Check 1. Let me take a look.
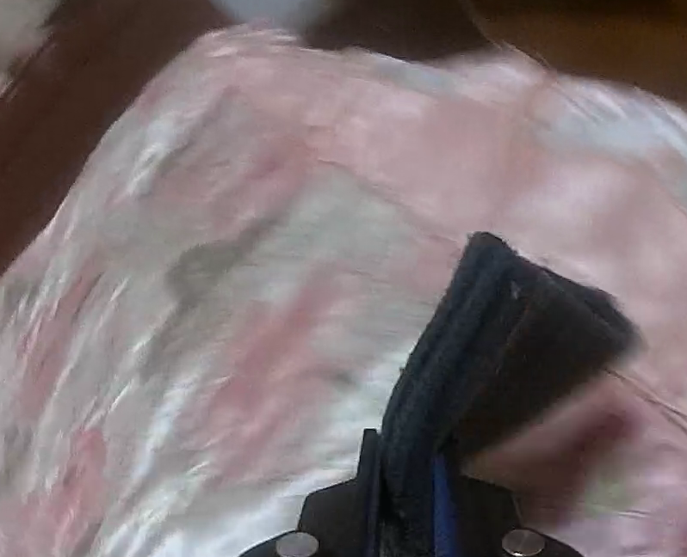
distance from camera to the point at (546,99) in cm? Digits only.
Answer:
31.0
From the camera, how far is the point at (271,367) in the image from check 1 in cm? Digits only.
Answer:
34.3
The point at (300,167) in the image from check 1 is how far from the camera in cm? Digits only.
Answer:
50.4
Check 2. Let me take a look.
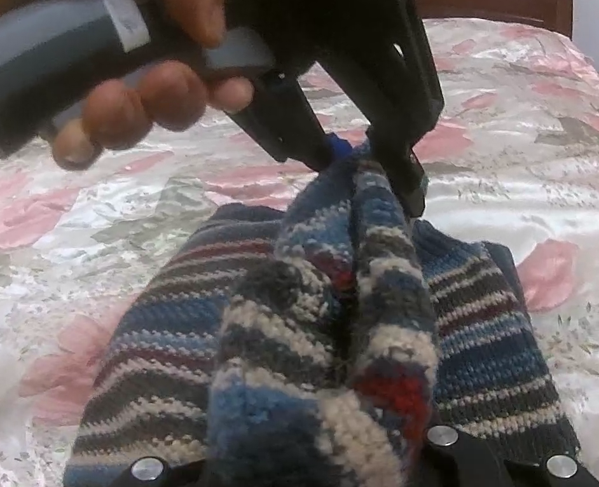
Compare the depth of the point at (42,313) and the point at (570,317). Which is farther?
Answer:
point at (42,313)
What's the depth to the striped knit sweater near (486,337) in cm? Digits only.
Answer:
19.2
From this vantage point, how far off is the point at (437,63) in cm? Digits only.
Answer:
94.2
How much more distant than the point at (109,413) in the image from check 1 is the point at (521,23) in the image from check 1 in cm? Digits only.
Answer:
80.9
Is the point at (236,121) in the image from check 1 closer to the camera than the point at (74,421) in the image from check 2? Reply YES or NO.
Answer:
NO
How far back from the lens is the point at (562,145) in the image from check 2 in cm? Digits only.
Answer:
45.7
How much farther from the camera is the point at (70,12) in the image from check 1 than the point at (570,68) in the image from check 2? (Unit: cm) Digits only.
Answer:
37.3
